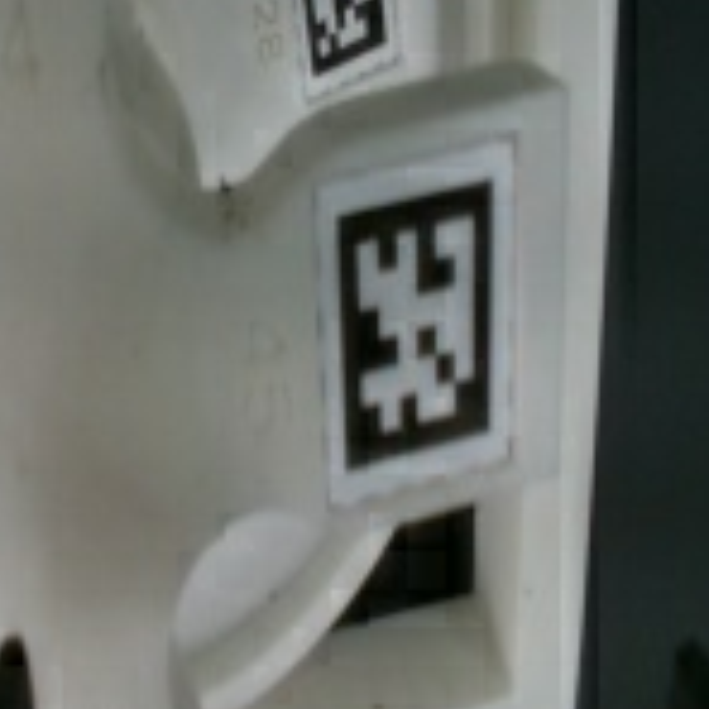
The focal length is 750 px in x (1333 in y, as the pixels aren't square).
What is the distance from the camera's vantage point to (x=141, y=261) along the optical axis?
85 mm

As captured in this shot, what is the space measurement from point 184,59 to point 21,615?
11.2 centimetres

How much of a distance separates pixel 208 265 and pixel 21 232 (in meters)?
0.021

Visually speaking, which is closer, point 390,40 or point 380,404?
point 380,404

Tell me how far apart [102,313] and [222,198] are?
0.051 feet

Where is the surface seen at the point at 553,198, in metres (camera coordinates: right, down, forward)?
(0.025, -0.011, 0.098)

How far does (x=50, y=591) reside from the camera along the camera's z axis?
9.1cm

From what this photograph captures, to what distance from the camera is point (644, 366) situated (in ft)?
0.802

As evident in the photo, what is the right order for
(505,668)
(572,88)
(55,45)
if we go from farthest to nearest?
(505,668)
(572,88)
(55,45)

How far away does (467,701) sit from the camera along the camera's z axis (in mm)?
219

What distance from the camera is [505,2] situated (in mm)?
188

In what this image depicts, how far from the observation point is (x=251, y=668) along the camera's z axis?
0.215m

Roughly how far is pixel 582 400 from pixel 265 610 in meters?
0.094

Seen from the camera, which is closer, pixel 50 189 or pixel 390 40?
pixel 50 189

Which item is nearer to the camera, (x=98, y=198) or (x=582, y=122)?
(x=98, y=198)

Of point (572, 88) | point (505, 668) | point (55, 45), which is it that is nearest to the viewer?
point (55, 45)

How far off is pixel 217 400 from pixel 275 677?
13.4 centimetres

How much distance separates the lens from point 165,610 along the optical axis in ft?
0.313

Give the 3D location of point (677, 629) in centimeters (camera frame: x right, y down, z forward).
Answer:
(11.1, 5.3, 27.3)

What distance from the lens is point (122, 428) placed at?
0.089 metres

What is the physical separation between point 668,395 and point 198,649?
15.3 centimetres

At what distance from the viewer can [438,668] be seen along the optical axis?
22.5 centimetres

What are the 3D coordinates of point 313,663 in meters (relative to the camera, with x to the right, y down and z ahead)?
(-0.012, 0.051, 0.225)
